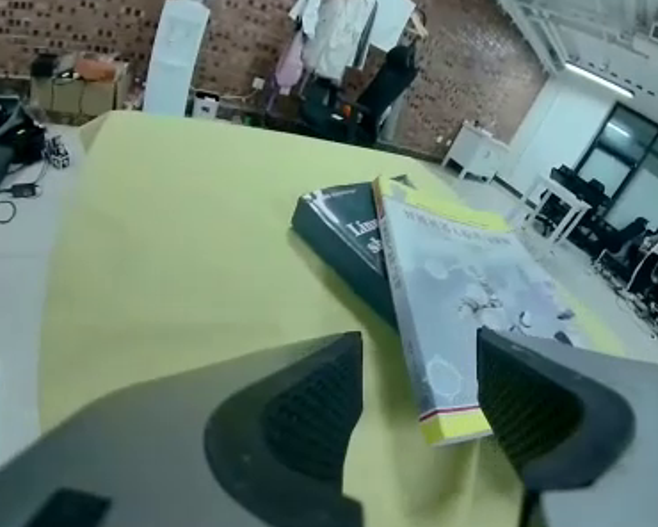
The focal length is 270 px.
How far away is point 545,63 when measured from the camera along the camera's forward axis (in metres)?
2.81

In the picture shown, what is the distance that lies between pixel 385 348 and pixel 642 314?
449.2 centimetres

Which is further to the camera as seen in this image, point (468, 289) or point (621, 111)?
point (621, 111)

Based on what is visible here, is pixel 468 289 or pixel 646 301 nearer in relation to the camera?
pixel 468 289

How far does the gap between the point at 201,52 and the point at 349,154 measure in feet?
7.14

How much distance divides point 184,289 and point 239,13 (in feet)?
8.00

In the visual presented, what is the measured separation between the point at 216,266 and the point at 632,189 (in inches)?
221.23

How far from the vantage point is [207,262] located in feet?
0.71

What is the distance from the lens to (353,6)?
1409 mm

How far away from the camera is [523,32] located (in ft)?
7.56

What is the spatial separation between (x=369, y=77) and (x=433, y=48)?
0.91 metres

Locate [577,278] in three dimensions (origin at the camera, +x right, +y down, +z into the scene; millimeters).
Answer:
(2829, 329, 2333)

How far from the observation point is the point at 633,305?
2240 millimetres

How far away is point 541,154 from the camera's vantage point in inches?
142.24

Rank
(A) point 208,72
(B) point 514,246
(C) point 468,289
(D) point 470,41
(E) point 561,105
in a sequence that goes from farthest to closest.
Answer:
(E) point 561,105 > (D) point 470,41 > (A) point 208,72 > (B) point 514,246 > (C) point 468,289

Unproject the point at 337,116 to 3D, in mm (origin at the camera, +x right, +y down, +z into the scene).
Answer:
(13, -1050, 1794)

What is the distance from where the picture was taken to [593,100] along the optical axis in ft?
8.64

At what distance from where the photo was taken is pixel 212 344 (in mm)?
175

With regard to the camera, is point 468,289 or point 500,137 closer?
point 468,289

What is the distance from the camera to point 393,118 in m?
2.23

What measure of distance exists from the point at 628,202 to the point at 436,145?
3.61 metres

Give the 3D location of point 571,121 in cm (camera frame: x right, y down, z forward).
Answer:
(421.6, -242.4, 305.0)

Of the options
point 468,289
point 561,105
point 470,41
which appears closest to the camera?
point 468,289
